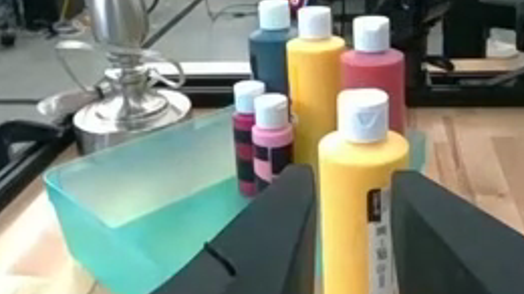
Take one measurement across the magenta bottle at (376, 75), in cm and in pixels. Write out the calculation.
Real span ≈ 4.5 cm
Edge pixels: (343, 75), (404, 75)
Span in pixels = 404 − 343 = 61 px
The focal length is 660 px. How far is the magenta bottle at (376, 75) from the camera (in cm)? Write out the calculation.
Depth = focal length × real span / span in pixels = 660 × 4.5 / 61 = 48.7 cm
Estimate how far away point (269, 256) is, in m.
0.073
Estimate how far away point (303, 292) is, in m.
0.081
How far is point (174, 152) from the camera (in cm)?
57.0
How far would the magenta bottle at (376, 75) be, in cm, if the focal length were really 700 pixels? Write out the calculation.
Depth = focal length × real span / span in pixels = 700 × 4.5 / 61 = 51.6 cm
